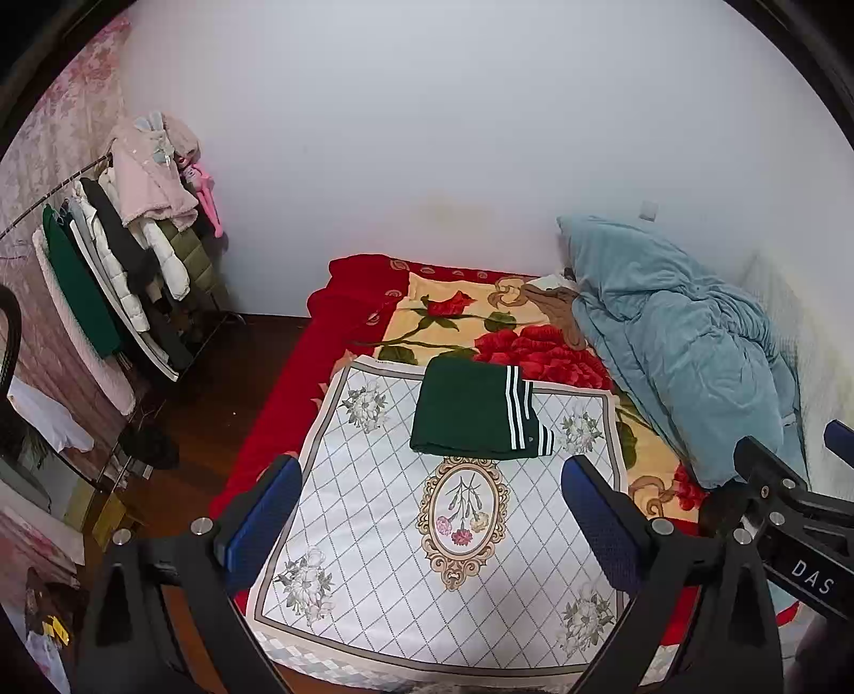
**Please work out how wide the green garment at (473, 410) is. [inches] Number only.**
11.3

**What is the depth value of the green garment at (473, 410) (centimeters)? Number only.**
75.0

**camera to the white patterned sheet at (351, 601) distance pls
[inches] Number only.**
19.0

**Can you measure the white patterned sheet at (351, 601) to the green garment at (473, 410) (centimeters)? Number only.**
50.0

